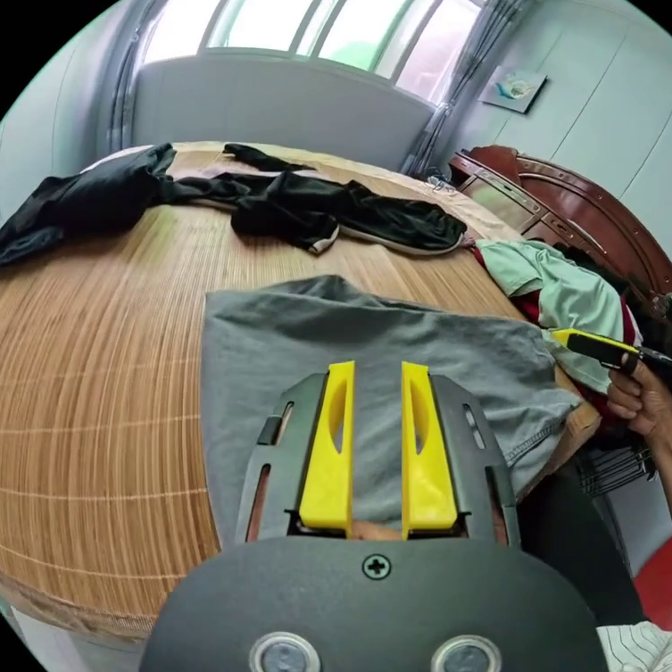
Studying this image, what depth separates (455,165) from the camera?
195.7cm

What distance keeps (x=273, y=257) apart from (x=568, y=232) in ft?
5.690

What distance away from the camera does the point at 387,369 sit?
350mm

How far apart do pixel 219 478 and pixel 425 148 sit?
3.020 metres

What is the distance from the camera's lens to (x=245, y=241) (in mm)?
517

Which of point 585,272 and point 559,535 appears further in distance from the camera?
point 585,272

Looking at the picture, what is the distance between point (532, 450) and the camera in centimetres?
27.7

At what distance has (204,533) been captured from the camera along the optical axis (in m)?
0.172

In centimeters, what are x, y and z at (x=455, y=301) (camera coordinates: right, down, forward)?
(30.2, -9.7, 59.7)

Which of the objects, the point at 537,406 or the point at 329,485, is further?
the point at 537,406

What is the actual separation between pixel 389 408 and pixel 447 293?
0.432m

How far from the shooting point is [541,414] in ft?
1.036

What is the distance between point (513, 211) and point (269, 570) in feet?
7.027

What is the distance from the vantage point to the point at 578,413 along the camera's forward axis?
0.428m

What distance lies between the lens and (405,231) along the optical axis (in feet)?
2.292

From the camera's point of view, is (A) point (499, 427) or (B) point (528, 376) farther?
(B) point (528, 376)

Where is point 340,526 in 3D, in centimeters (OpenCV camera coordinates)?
(0.0, 5.0, 5.5)

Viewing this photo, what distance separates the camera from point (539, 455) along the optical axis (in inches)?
10.72

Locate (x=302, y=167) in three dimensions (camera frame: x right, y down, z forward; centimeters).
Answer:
(-15.0, -67.3, 89.9)

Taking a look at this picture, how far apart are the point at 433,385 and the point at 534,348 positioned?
488mm

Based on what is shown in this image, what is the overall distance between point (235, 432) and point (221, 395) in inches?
1.72

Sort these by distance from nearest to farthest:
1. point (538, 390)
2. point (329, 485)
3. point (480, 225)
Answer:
point (329, 485) → point (538, 390) → point (480, 225)

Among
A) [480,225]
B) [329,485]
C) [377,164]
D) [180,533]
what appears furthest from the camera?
[377,164]
